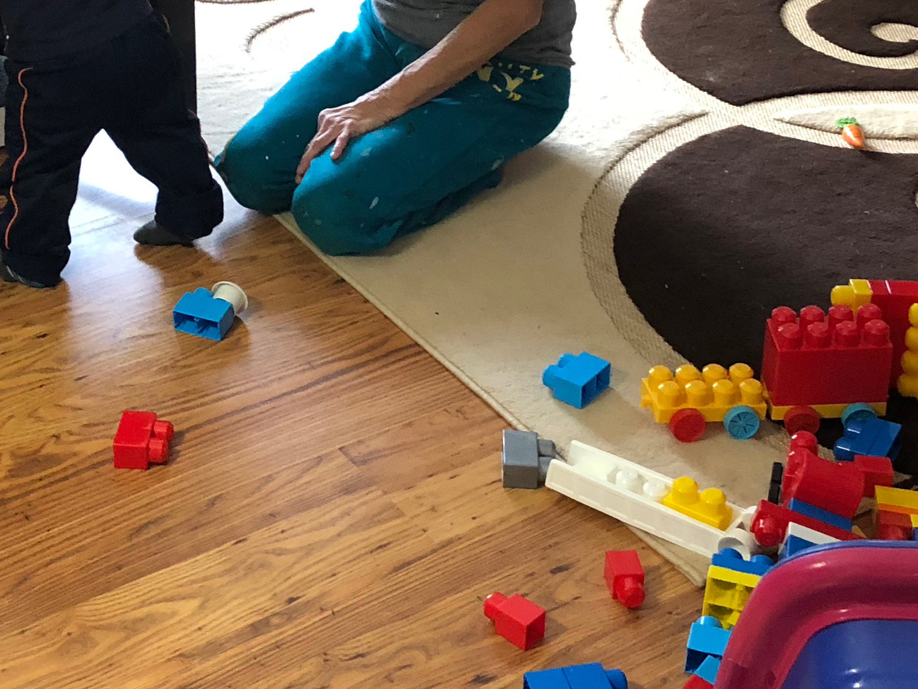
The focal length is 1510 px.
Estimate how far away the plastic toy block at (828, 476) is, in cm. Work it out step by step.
Endpoints: (784, 466), (864, 484)
True span ~ 8.1 cm
Apparent span = sqrt((864 - 784)**2 + (484 - 466)**2) = 82 px
Distance from the camera = focal length * true span / apparent span = 1510 * 8.1 / 82 = 149.2 cm
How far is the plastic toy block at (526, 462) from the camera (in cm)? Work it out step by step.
Endpoints: (530, 431), (530, 489)
True span ~ 5.9 cm
Apparent span = 489 - 431 = 58 px
Distance from the camera = focal length * true span / apparent span = 1510 * 5.9 / 58 = 153.6 cm
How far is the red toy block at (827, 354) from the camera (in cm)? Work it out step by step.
Endpoints: (762, 360), (892, 360)
True span ~ 14.1 cm
Apparent span = 892 - 762 = 130 px
Distance from the camera = focal length * true span / apparent span = 1510 * 14.1 / 130 = 163.8 cm
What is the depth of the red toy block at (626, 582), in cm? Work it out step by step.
Endpoints: (630, 549), (630, 608)
True span ~ 5.6 cm
Apparent span = 608 - 549 = 59 px
Distance from the camera = focal length * true span / apparent span = 1510 * 5.6 / 59 = 143.3 cm
